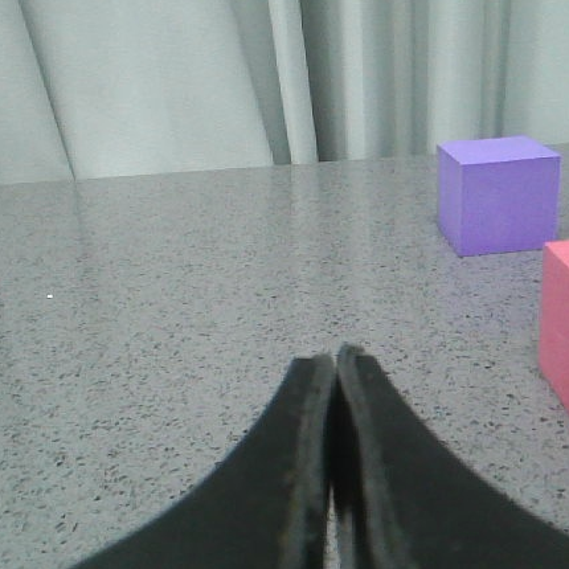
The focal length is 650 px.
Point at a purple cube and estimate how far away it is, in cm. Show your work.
Position in the image: (499, 184)
Opposite edges: (439, 197), (558, 194)
Span in pixels = √((558 - 439)² + (197 - 194)²) = 119 px
True span ≈ 7.5 cm
Depth = focal length × true span / span in pixels = 650 × 7.5 / 119 = 41.0 cm
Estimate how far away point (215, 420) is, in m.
0.264
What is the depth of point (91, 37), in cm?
60.6
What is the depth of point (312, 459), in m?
0.083
